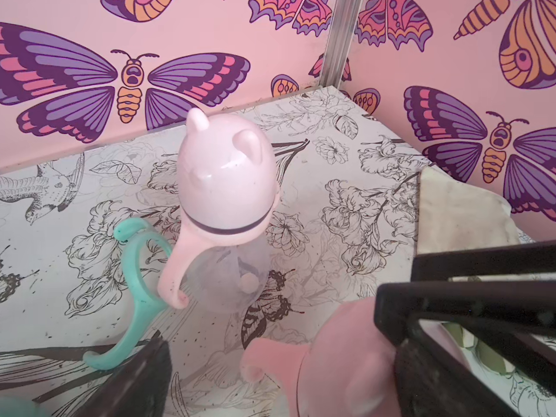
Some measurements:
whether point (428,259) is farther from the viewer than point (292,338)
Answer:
No.
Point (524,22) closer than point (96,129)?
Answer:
Yes.
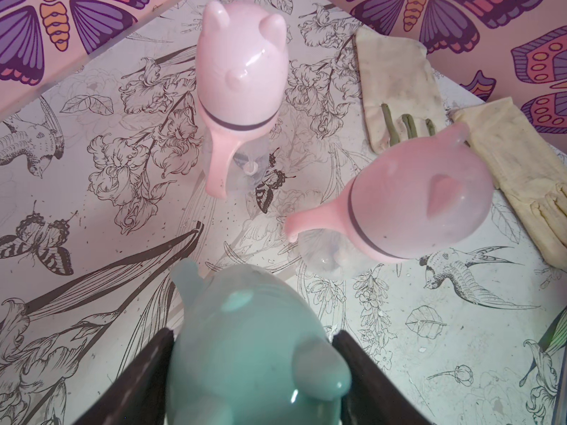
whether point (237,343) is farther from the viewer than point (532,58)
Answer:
No.
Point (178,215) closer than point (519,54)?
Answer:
Yes.
